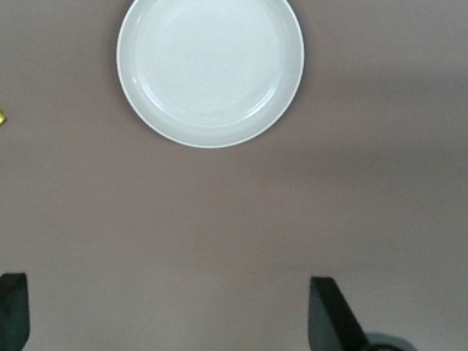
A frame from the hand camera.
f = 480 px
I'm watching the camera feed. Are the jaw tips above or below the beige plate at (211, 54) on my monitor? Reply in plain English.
The jaw tips appear below the beige plate at (211, 54) in the photo.
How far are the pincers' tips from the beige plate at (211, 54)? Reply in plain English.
Close to 38.2 centimetres.
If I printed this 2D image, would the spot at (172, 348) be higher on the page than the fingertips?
No.
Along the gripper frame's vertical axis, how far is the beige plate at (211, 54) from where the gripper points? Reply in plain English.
You'd move 8.1 centimetres up.
